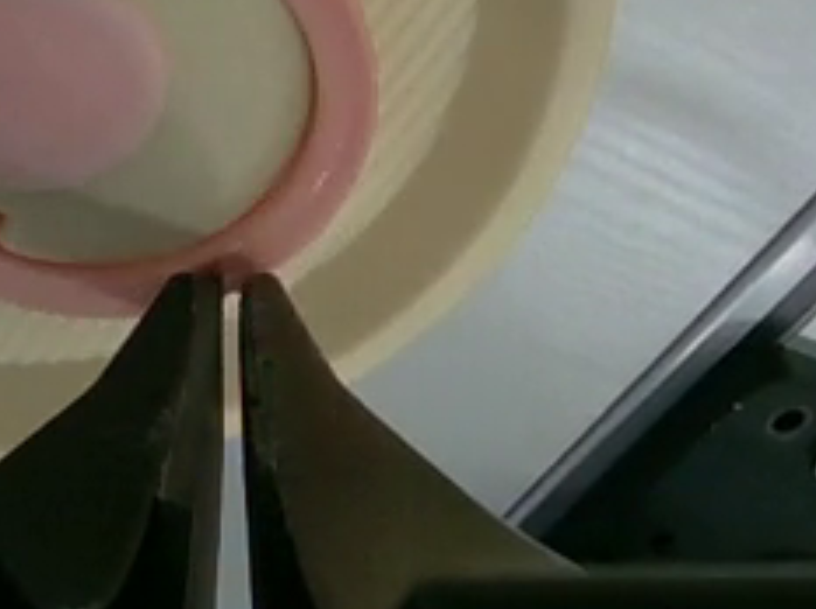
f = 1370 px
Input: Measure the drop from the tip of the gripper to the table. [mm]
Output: 66 millimetres
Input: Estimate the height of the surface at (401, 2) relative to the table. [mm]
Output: 60 millimetres
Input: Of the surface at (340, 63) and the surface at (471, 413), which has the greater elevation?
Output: the surface at (340, 63)
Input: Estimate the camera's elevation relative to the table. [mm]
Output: 171 millimetres
